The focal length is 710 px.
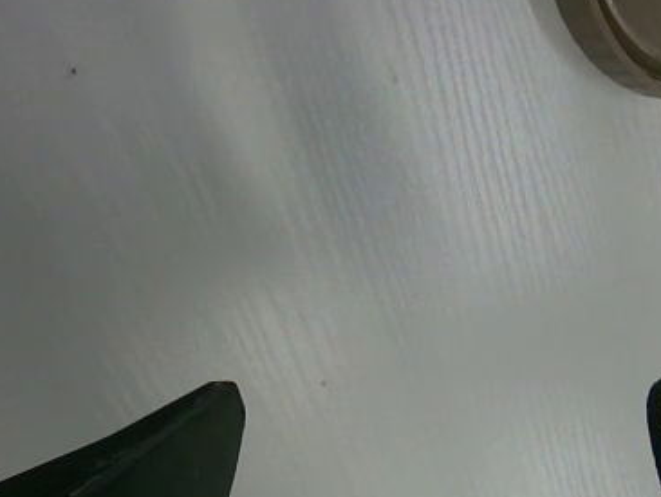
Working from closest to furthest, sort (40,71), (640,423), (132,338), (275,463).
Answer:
(40,71) < (132,338) < (275,463) < (640,423)

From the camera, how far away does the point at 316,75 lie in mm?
205

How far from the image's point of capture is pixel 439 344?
23.5 cm

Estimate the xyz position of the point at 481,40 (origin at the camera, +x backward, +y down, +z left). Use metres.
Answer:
(-0.215, -0.063, -0.046)

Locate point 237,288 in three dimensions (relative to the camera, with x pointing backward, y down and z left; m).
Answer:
(-0.213, 0.012, 0.027)

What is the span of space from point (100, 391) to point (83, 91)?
82 millimetres

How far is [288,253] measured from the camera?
8.45 inches

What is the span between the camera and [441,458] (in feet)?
0.81

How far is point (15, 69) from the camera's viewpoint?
186 mm

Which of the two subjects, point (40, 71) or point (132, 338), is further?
point (132, 338)

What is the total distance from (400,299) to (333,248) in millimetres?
29

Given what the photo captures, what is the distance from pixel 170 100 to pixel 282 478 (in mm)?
122

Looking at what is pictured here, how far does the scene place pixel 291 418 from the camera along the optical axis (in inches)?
8.95

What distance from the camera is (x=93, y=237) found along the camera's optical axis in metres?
0.20

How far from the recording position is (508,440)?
9.96 inches

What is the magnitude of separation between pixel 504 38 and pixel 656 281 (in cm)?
11.0

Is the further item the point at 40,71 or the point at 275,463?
the point at 275,463

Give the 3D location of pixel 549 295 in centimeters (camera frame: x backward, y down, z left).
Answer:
(-24.3, 1.6, -7.8)

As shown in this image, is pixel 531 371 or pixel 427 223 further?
pixel 531 371

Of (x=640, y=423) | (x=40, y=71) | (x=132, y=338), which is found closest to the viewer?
(x=40, y=71)

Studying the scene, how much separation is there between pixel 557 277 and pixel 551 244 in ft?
0.04

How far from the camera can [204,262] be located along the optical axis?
209mm

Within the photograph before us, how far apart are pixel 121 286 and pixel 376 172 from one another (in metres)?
0.08
